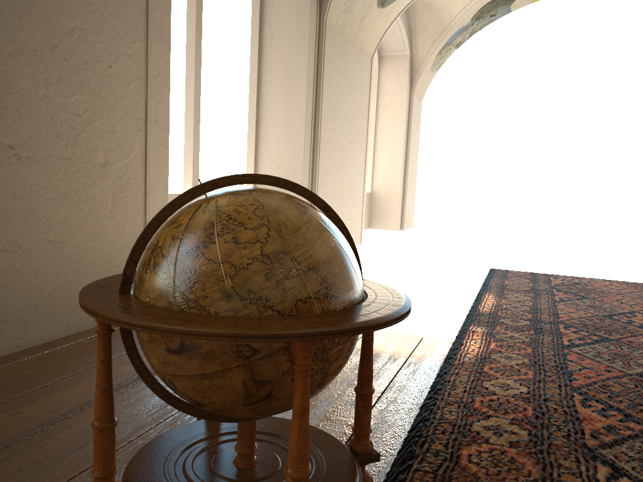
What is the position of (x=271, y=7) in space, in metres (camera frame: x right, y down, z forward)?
(-0.85, -4.18, 9.50)

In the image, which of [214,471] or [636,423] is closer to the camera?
[214,471]

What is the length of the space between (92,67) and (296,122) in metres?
5.07

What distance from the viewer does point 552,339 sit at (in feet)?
17.6

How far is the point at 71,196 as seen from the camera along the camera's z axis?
15.3ft

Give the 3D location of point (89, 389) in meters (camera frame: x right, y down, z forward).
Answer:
(-1.51, 0.90, 3.63)

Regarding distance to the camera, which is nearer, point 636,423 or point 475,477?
point 475,477

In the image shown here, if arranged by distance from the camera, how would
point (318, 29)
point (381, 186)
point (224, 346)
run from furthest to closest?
point (381, 186) → point (318, 29) → point (224, 346)

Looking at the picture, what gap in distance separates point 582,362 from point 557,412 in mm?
1274

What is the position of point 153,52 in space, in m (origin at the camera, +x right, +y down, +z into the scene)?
(-1.69, -2.01, 5.60)

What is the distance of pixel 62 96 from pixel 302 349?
12.4ft

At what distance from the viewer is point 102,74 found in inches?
192

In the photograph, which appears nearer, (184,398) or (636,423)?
(184,398)

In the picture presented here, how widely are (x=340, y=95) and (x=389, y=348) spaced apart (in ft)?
23.2

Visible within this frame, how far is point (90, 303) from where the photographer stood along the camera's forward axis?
1.87 metres

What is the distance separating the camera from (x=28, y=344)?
440cm

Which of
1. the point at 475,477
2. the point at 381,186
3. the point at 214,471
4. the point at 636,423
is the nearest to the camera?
the point at 214,471

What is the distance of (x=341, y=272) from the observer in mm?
1993

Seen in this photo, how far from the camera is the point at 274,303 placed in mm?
1816

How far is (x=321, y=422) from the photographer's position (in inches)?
131

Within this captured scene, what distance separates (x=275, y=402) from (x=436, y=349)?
10.4 feet

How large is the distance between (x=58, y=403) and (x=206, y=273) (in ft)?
7.12

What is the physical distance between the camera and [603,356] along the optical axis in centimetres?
489
